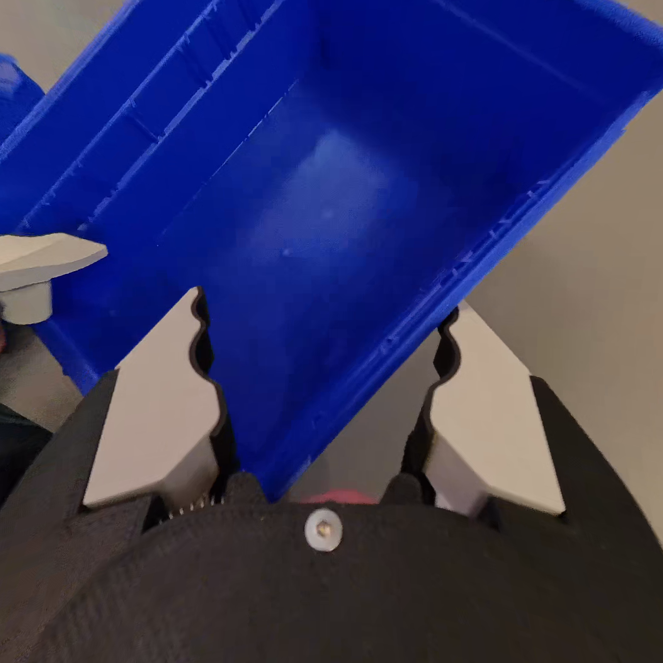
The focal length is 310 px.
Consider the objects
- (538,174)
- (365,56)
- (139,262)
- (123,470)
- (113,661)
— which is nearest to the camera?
(113,661)

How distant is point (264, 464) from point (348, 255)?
14.2cm

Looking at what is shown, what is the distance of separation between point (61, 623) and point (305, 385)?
0.17m

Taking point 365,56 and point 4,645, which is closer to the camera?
point 4,645

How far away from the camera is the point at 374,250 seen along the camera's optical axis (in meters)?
0.21

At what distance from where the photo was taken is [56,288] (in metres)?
0.20

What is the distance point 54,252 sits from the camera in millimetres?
166

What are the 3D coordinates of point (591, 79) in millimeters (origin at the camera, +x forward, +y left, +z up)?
(125, -106, 103)

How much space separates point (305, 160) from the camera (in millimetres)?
218

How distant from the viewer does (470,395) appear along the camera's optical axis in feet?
0.27

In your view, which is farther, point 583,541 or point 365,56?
point 365,56

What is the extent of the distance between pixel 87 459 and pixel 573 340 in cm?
23.6

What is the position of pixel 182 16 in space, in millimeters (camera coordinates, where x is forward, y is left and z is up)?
(152, 78, 165)

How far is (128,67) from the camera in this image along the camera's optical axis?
15.2 cm

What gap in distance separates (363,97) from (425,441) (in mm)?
239

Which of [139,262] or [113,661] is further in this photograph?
[139,262]

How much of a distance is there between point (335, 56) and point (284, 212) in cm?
11.6

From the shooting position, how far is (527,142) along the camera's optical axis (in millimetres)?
165

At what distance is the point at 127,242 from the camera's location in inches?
8.49

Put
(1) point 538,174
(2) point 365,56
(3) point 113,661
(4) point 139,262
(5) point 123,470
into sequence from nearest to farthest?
(3) point 113,661, (5) point 123,470, (1) point 538,174, (2) point 365,56, (4) point 139,262

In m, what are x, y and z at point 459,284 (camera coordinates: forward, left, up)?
(0.112, -0.045, 0.017)

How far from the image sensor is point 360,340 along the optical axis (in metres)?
0.20
